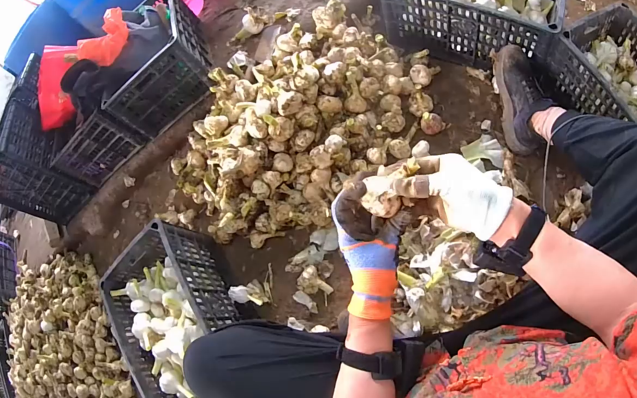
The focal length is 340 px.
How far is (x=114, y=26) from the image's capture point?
0.739m

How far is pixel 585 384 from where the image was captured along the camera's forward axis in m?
0.161

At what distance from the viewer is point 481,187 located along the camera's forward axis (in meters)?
0.325

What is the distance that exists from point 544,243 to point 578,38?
58.4cm

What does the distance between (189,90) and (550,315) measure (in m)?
0.977

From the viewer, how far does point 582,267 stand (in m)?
0.265

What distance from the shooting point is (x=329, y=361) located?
44.7 cm

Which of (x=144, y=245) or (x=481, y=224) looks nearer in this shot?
(x=481, y=224)

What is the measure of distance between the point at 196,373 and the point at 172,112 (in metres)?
0.844

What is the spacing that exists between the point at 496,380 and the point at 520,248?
5.78 inches

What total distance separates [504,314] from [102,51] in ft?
3.555

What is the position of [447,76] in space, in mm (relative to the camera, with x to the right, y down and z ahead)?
(321, -314, 773)

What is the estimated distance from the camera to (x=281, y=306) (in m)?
0.770

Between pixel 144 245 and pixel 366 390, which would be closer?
pixel 366 390

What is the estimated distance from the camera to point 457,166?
357 millimetres

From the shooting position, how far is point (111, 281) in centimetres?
73.4

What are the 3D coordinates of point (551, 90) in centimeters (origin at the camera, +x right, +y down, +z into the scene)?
(55.1, -26.3, 63.7)

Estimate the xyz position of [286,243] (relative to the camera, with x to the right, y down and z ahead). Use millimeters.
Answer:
(-80, 107, 821)

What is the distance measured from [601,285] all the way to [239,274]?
76.0 cm

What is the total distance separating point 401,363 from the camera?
388mm
